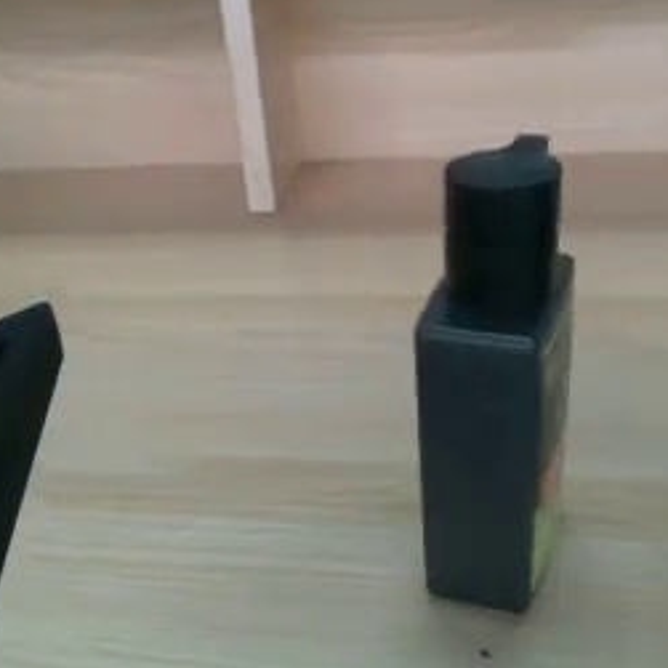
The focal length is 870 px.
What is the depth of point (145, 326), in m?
0.449
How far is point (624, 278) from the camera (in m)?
0.429
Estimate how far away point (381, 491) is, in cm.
32.1
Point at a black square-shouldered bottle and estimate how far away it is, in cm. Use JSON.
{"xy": [493, 334], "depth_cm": 22.3}
